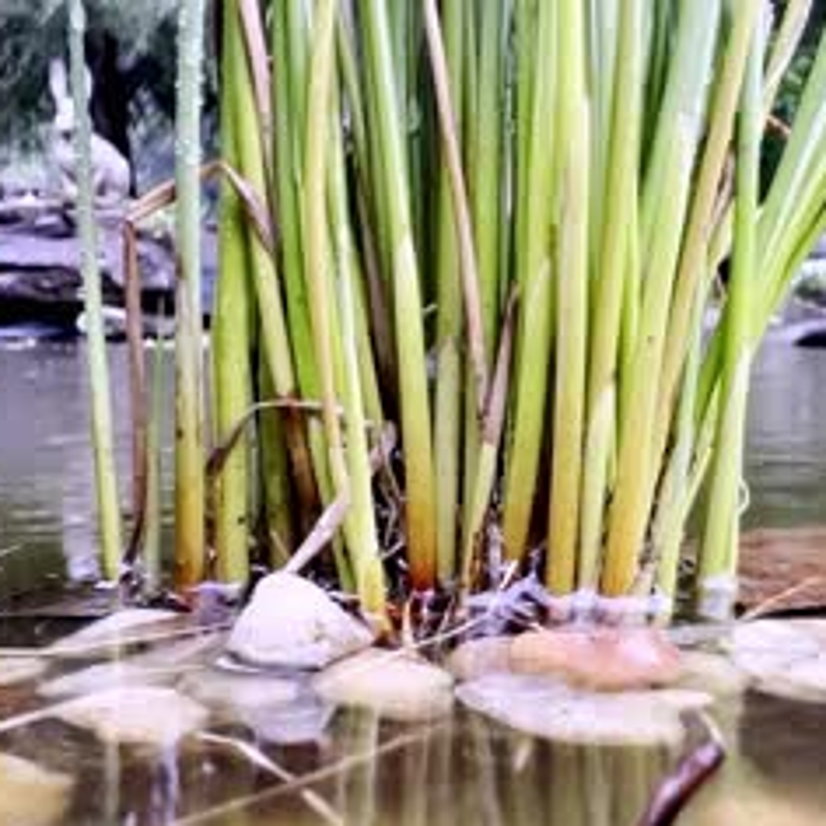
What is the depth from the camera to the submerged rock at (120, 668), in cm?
75.0
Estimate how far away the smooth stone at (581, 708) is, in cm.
68.8
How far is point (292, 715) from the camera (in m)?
0.671
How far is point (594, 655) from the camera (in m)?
0.739
